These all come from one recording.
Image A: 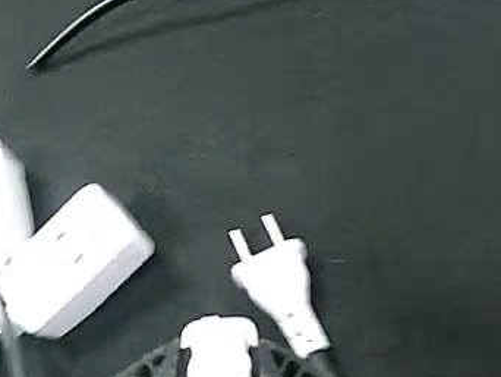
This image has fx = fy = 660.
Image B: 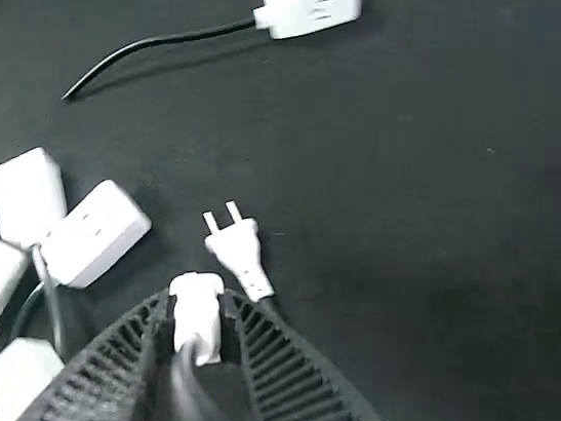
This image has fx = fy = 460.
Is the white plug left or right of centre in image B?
left
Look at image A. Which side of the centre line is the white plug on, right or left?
left
